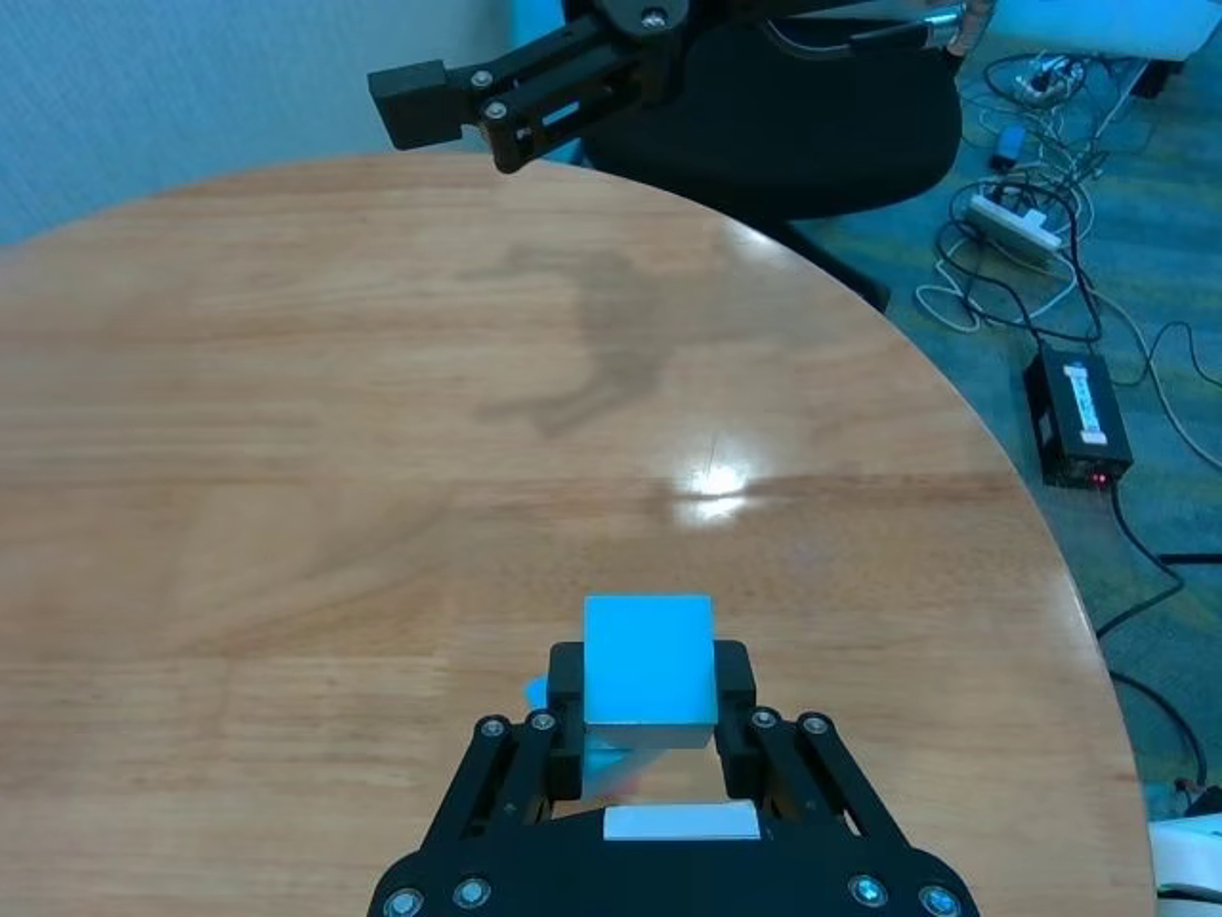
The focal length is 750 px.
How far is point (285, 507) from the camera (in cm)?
30.9
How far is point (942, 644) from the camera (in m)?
0.272
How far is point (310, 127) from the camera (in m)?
0.718
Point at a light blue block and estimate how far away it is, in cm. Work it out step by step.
Position in the image: (652, 679)
Opposite edges: (648, 597), (651, 748)
Apparent size = √((651 - 648)² + (748 - 597)²) = 151 px
Physical size ≈ 3.4 cm
Depth = focal length · physical size / apparent size = 750 · 3.4 / 151 = 16.9 cm
